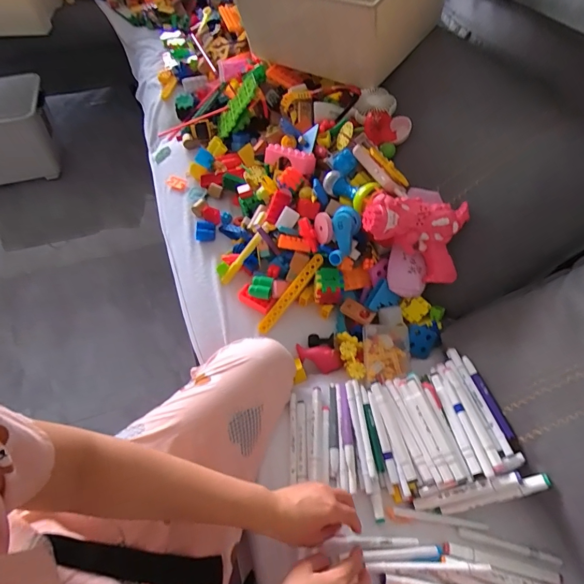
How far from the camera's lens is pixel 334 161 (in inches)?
28.32

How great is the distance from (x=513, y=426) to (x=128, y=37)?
5.883 ft

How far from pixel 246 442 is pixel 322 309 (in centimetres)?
27.4

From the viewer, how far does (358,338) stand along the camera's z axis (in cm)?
66.9

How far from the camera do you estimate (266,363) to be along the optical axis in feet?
1.858

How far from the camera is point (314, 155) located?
76.3 cm

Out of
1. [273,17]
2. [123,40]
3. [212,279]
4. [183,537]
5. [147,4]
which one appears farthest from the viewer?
[123,40]

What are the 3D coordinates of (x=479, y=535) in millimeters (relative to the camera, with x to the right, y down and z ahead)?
(259, 336, 516)

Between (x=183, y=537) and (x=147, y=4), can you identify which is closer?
(x=183, y=537)

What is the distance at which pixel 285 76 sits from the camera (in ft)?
3.007

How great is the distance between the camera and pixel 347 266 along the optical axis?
26.97 inches

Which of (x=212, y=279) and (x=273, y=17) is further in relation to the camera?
(x=273, y=17)

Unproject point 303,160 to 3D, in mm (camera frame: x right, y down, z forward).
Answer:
(22, -263, 745)

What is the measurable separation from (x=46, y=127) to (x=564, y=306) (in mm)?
1634

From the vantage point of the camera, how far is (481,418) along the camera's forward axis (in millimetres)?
535

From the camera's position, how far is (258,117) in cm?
94.2

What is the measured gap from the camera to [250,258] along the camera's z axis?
746mm

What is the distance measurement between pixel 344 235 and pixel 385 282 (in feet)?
0.368

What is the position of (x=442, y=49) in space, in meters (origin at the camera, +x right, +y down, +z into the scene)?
(0.340, -0.548, 0.844)

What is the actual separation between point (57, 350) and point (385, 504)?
4.362ft

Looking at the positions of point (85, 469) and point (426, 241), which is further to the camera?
point (426, 241)

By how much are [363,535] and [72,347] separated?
50.75 inches

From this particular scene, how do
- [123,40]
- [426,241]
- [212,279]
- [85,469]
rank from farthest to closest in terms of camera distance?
[123,40], [212,279], [426,241], [85,469]
